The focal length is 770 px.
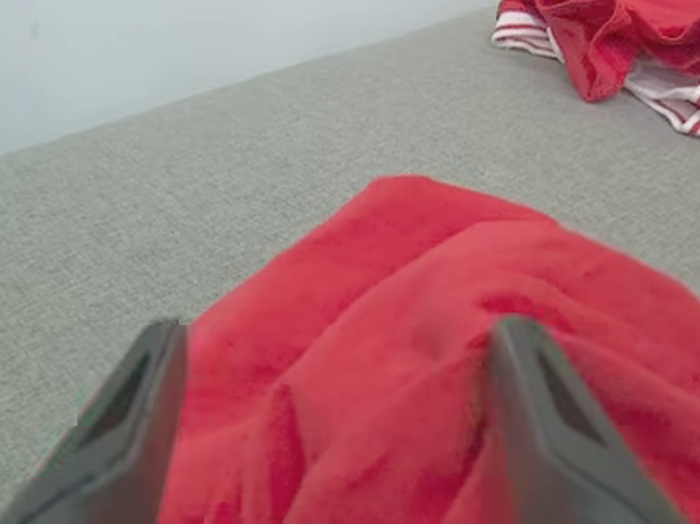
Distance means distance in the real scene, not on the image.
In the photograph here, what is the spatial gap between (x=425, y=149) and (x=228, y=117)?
4.11 inches

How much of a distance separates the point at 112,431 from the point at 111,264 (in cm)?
21.9

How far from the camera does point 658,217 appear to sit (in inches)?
13.63

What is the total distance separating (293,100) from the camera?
423 mm

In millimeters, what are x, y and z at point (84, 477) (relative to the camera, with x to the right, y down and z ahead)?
(-27, 22, 75)

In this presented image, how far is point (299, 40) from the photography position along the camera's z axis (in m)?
0.60

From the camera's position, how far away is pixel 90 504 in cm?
7.3

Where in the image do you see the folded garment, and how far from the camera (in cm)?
(696, 43), 39.1 cm

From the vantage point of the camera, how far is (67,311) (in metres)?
0.26

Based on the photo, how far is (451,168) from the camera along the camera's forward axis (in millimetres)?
368

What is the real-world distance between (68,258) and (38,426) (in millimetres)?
93

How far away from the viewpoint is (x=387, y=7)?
0.63m

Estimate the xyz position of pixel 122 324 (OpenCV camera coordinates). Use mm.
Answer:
(-79, 22, 260)

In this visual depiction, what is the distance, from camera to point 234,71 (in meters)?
0.58

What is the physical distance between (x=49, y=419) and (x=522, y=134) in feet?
0.91
